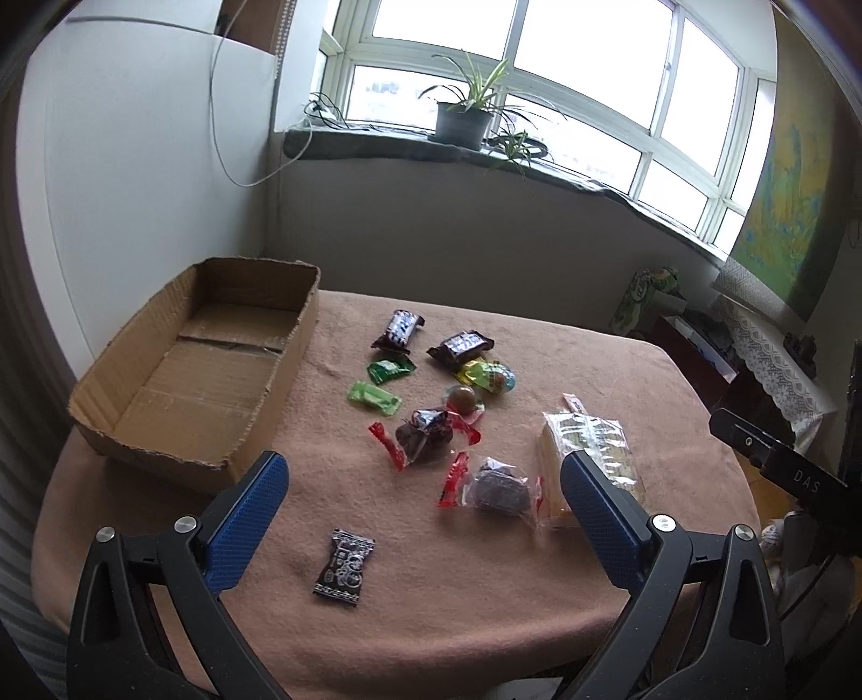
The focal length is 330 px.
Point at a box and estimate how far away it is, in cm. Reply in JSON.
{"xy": [188, 371], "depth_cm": 26.6}
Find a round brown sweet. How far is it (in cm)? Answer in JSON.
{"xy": [461, 400], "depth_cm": 30.6}
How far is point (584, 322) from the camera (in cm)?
102.1
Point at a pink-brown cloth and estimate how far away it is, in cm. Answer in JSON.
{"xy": [485, 618], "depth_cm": 16.5}
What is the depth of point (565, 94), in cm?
105.8
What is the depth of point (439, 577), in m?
0.19
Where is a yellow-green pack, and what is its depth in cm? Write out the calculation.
Position in the image: (487, 375)
Edges: (462, 366), (515, 384)
Apparent span = sqrt((515 - 462)^2 + (384 - 366)^2) = 56 px
Real span: about 5.9 cm
Depth = focal length * real span / apparent span = 330 * 5.9 / 56 = 34.8 cm
